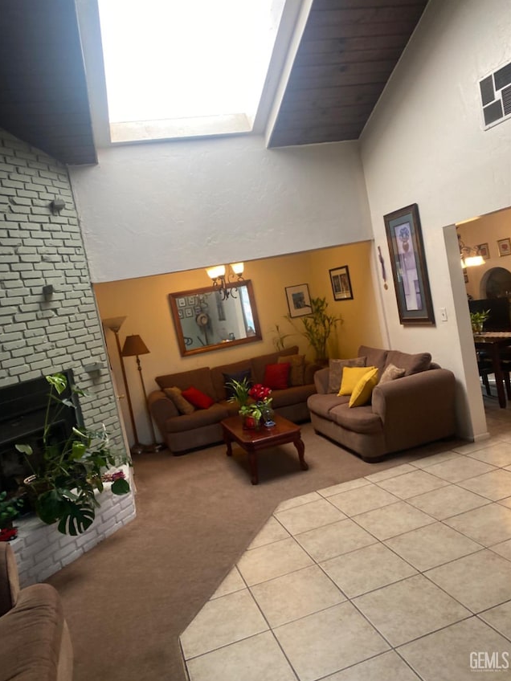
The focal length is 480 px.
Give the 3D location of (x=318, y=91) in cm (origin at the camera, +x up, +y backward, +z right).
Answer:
(223, -427, 57)

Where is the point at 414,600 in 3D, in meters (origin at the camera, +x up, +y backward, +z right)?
(-1.32, -2.41, 0.81)

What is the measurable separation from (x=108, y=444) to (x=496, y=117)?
4.04 metres

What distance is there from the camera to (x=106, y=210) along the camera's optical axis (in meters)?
4.46

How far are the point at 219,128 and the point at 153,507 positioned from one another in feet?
11.9

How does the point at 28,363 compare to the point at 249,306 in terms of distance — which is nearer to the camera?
the point at 28,363

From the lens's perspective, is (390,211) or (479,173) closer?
(479,173)

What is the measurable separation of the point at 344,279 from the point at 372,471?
284 centimetres

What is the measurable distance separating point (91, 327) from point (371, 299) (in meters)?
3.18

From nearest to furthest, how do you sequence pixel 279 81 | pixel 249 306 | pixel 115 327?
pixel 279 81, pixel 115 327, pixel 249 306

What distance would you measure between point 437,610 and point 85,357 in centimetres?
329

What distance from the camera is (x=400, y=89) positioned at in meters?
4.23

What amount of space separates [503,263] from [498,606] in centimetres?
534

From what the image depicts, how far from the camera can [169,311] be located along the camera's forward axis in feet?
21.4

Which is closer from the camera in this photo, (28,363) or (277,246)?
(28,363)

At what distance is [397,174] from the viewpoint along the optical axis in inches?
180

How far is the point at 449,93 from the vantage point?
3678 mm

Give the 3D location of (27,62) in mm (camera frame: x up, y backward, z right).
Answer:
(1802, -3081, -1475)

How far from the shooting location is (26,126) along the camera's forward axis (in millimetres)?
3707

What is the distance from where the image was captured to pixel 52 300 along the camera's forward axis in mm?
3950

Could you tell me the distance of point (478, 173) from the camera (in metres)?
3.57

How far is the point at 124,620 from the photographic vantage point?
8.83 ft

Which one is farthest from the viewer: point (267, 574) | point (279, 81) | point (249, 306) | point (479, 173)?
point (249, 306)
